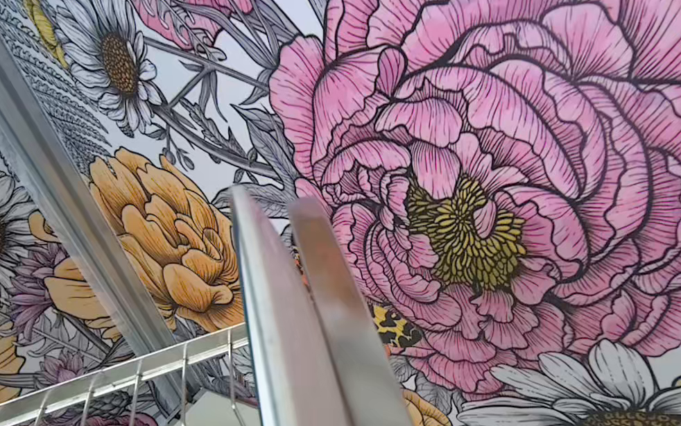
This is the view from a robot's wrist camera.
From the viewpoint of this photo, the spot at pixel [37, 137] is 56.0 cm away.
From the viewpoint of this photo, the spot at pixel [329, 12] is 33.4 cm away.
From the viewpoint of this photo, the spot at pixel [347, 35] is 33.4 cm away.
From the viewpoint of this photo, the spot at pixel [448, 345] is 40.6 cm away.
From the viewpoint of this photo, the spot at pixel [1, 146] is 55.0 cm away.
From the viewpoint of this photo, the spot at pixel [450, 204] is 34.2 cm away.
